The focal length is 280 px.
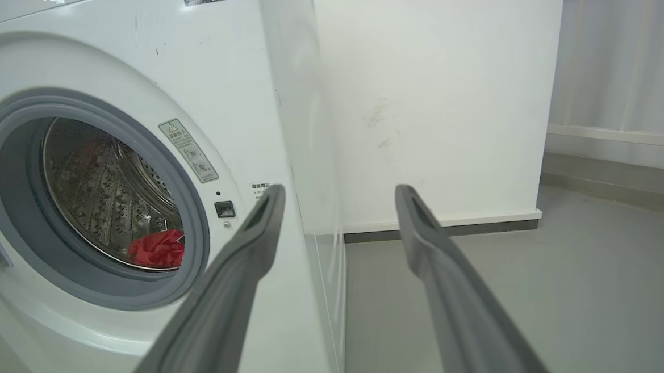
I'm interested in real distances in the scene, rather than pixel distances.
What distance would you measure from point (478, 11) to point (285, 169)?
0.799 m

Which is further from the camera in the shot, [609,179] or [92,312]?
[609,179]

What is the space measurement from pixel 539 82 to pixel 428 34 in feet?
1.219

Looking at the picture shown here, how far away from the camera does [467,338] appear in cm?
6.1

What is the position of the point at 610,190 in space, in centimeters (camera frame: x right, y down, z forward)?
(112.0, 1.7, 106.7)

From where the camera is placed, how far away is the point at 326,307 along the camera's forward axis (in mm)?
469

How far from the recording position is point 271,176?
0.316 metres

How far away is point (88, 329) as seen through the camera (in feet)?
1.586

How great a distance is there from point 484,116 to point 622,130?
0.833m

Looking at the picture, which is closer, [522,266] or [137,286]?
[137,286]

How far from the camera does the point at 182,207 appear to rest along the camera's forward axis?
1.189 feet

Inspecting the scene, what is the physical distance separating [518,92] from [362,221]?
2.156 feet

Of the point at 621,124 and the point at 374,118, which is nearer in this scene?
the point at 374,118

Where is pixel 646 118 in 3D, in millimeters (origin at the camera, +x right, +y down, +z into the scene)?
(1317, -281, 1080)

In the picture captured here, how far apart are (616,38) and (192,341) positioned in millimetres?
1682

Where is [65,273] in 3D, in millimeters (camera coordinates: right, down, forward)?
(-434, 143, 447)

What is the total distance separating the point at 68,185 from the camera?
600 millimetres

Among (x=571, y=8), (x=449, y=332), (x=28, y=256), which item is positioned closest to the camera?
(x=449, y=332)

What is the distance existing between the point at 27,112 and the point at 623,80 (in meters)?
1.802

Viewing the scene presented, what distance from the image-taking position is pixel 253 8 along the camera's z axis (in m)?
0.251

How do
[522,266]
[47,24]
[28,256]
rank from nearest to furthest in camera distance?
[47,24] → [28,256] → [522,266]

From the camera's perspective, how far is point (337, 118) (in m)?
0.912

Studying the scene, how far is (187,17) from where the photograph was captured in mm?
257
